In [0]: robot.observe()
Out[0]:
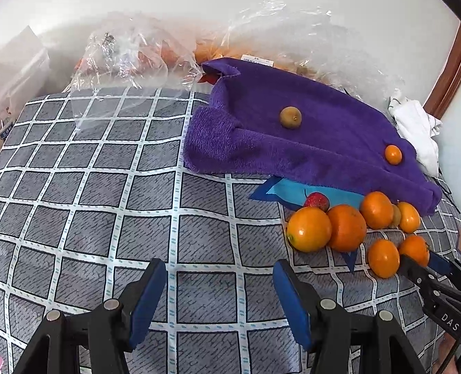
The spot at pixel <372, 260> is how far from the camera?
14.9 centimetres
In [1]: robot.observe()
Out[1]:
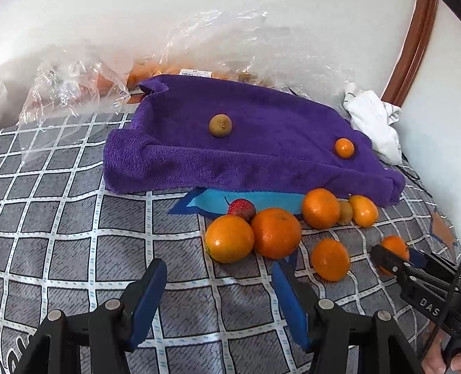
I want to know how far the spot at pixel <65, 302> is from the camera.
9.1 centimetres
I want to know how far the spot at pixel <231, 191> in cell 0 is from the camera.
17.4 centimetres
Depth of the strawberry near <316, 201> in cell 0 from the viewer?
16.2 centimetres
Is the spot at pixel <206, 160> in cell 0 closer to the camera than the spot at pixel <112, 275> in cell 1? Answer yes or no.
no
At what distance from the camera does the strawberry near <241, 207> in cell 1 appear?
16.1 centimetres
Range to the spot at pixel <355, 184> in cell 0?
19.6 centimetres
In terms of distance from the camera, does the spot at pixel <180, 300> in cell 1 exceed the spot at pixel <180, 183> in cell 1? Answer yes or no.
no
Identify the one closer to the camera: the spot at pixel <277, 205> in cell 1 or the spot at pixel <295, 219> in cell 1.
the spot at pixel <295, 219> in cell 1
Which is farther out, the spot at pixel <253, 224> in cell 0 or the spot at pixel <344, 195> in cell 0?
the spot at pixel <344, 195> in cell 0
